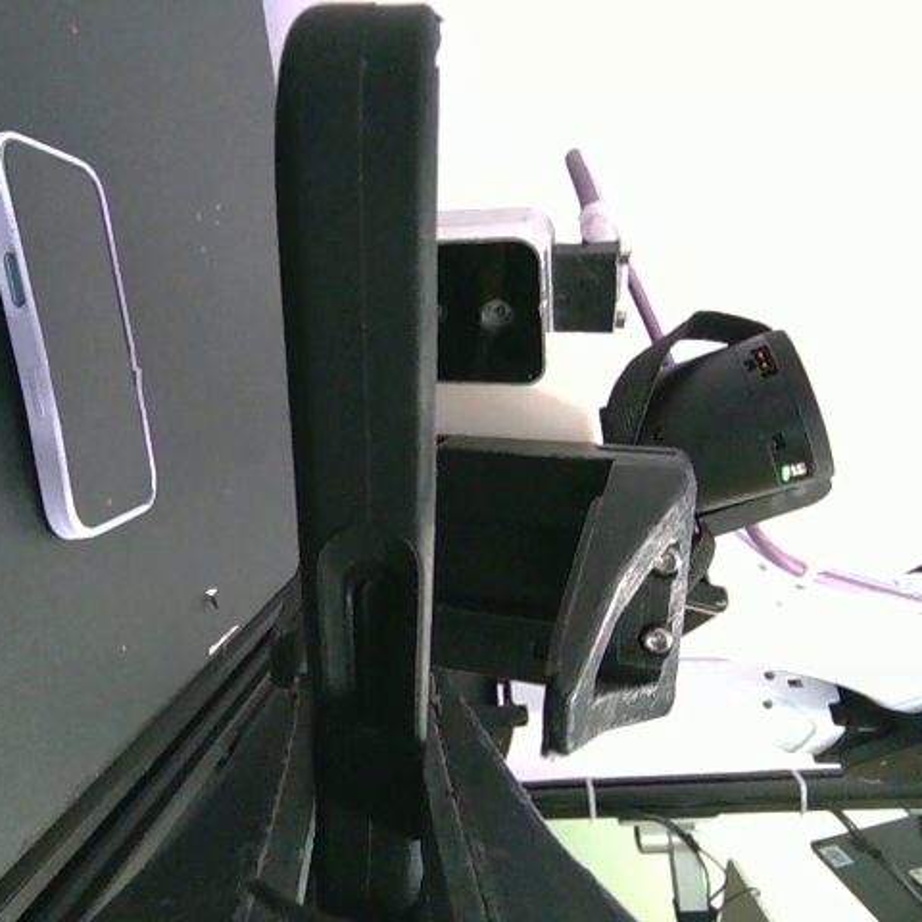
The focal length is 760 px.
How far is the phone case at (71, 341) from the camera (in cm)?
29.0
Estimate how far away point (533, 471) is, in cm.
20.0
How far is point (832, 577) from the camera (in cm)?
37.3
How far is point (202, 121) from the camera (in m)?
0.50
